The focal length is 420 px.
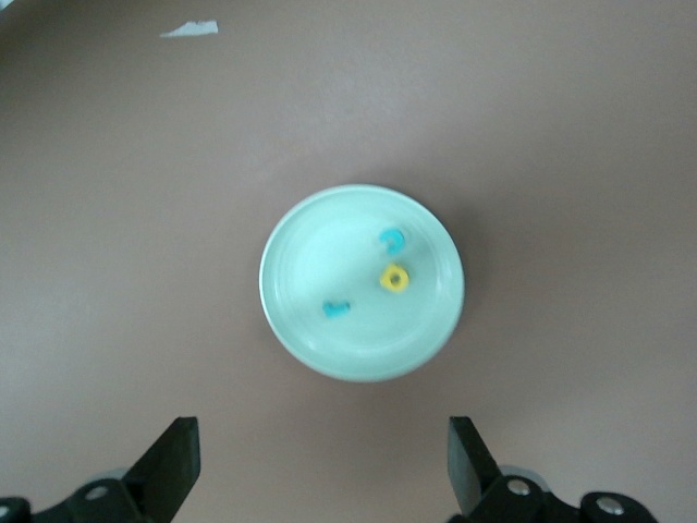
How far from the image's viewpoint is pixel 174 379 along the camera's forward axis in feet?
1.553

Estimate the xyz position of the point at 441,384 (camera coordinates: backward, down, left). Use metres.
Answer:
(-0.457, 0.128, -0.097)

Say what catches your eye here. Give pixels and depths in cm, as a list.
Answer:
- green plate (309, 245): 41.8 cm

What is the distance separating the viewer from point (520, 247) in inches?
16.30

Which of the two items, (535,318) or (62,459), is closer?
(535,318)

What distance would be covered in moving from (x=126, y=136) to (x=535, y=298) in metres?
0.434

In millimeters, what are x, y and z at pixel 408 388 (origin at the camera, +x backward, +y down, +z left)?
(-460, 133, -62)

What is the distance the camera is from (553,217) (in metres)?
0.405

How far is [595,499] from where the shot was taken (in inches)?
3.89

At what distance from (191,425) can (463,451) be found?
3.65 inches

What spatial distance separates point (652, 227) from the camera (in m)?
0.402

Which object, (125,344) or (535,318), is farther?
(125,344)

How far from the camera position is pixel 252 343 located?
0.457m

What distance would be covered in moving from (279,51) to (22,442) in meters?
0.542

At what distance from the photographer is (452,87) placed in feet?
1.245

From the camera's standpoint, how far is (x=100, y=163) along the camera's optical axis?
41.4cm

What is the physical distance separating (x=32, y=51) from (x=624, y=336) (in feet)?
2.102
